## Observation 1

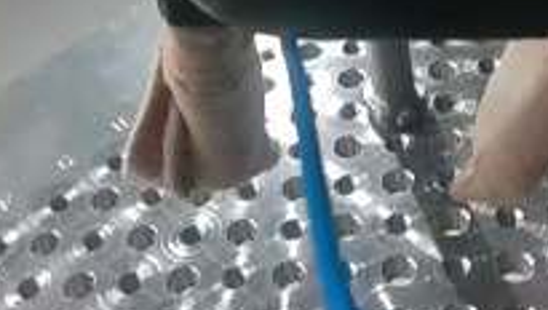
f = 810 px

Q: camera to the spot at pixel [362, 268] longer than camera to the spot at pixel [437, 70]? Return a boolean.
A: False
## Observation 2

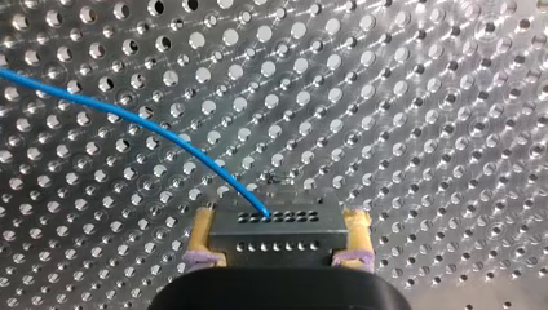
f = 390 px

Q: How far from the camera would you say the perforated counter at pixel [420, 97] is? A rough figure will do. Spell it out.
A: Twenty-four centimetres.
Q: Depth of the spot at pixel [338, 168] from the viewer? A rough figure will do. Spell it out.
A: Twenty-six centimetres.
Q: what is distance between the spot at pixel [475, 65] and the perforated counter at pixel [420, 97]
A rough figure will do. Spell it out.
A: Four centimetres.
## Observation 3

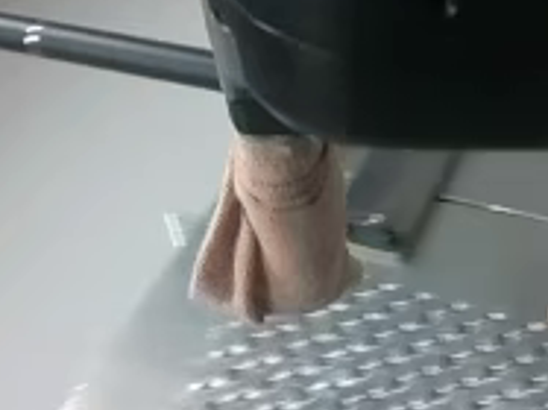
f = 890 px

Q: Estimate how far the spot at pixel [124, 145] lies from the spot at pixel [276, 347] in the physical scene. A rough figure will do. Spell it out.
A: One hundred twenty-eight centimetres.
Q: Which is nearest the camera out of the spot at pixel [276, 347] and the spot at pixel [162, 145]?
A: The spot at pixel [276, 347].
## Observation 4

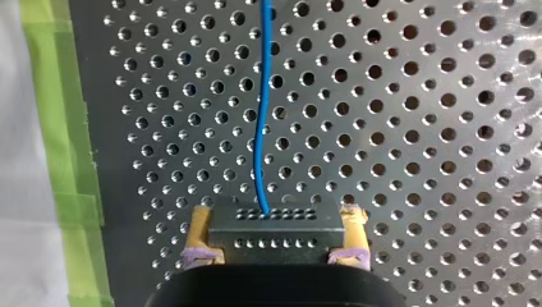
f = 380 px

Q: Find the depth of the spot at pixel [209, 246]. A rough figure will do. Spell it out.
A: Twelve centimetres.
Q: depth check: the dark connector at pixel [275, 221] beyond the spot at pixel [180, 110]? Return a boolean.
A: False
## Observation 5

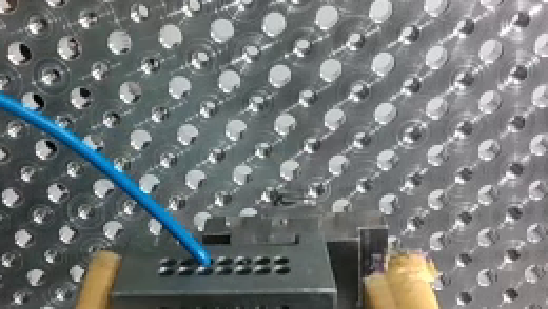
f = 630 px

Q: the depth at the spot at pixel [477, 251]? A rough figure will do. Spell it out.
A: Twenty-eight centimetres.
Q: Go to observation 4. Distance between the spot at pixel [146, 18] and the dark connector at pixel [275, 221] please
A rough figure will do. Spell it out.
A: Twenty centimetres.
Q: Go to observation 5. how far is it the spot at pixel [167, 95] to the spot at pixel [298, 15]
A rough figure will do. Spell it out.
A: Six centimetres.
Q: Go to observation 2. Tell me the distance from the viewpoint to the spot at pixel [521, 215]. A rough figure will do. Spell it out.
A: Twenty-eight centimetres.
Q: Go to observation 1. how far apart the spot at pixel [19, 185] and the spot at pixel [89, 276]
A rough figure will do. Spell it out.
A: Five centimetres.
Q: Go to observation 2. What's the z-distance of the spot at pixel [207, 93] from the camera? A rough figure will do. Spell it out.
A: Twenty-four centimetres.
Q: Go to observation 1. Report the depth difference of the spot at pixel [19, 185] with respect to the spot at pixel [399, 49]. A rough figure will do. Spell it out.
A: Four centimetres.
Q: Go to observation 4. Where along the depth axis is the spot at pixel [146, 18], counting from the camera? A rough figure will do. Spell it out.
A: Twenty-five centimetres.
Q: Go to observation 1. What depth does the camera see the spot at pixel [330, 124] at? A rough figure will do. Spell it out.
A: Twenty-four centimetres.
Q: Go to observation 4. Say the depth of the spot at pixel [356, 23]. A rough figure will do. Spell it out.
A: Twenty-three centimetres.
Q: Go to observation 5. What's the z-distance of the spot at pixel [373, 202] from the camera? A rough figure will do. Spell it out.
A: Twenty-seven centimetres.
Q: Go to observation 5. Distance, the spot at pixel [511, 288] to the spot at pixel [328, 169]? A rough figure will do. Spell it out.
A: Ten centimetres.
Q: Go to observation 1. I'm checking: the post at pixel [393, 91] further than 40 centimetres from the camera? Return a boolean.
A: False
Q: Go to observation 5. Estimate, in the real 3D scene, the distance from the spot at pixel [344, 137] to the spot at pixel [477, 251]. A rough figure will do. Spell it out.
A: Eight centimetres.
